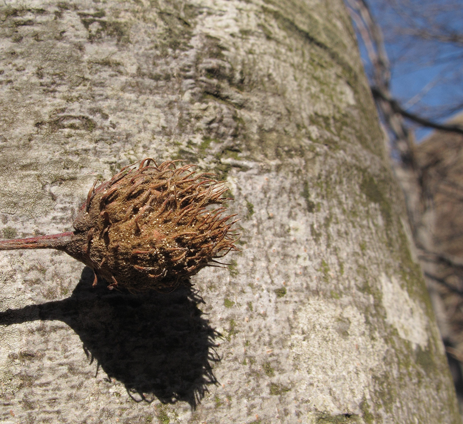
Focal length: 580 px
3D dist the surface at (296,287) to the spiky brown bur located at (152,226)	0.030 m
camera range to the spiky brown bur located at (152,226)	0.084 m
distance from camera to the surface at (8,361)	0.085 m
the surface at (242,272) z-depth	0.097 m
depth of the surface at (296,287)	0.100 m
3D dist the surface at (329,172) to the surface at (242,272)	0.028 m
